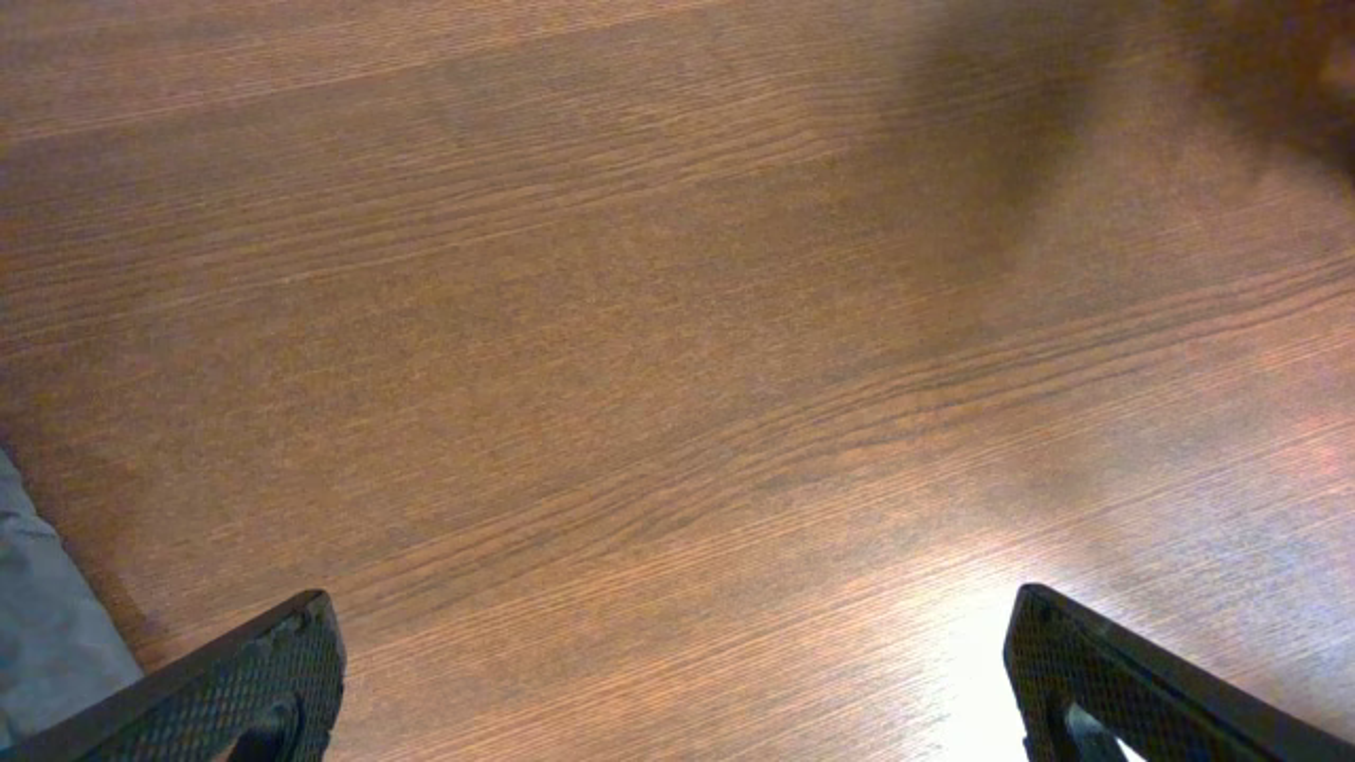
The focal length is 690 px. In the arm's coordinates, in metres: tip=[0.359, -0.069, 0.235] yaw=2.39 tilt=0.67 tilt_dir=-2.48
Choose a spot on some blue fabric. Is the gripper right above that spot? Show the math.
Blue fabric: pixel (68, 665)
Spot straight below the gripper: (617, 551)
Gap right in the image ≈ -0.227 m
Gap up in the image ≈ -0.046 m
Image right, in the arm's axes = (cos(yaw), sin(yaw)) = (cos(2.39), sin(2.39)) = (-0.731, 0.683)
Image up, in the arm's axes = (-sin(yaw), cos(yaw)) = (-0.683, -0.731)
Move = gap right · image right + gap up · image up = -0.227 · (-0.731, 0.683) + (-0.046) · (-0.683, -0.731) = (0.197, -0.121) m
New position = tip + move = (0.359, -0.069) + (0.197, -0.121) = (0.556, -0.190) m
Length of the move = √(0.197² + (-0.121)²) = 0.231 m
Lined up (within 0.02 m)? 0.231 ≥ 0.02, so no
